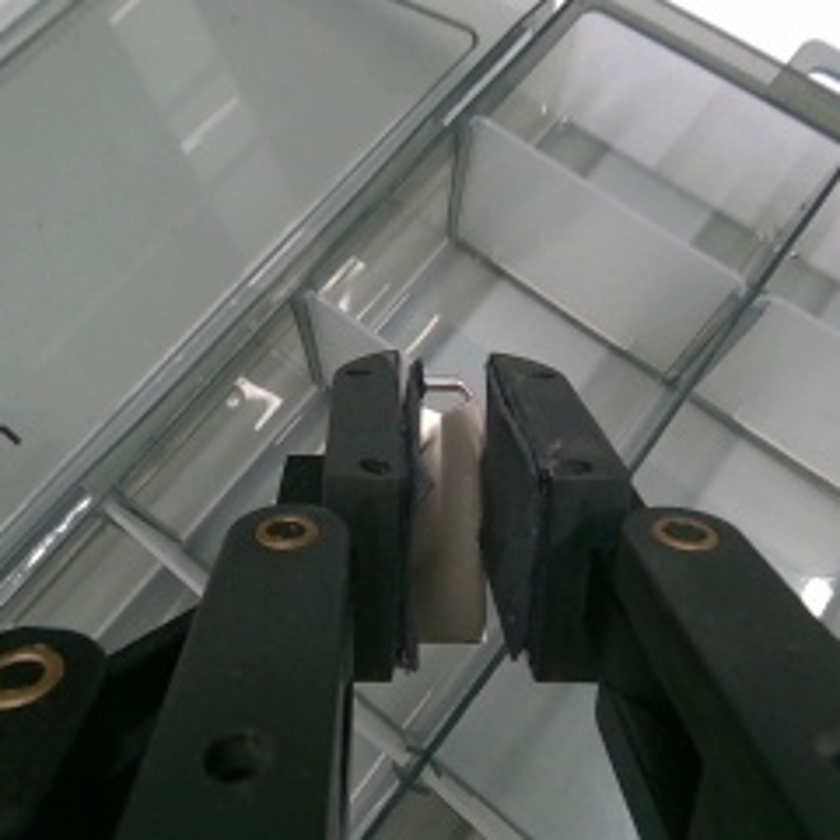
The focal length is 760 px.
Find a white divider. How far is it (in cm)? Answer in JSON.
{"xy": [600, 260], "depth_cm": 15.2}
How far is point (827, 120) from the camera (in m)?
0.148
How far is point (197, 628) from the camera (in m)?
0.060
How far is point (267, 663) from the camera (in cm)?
5.6
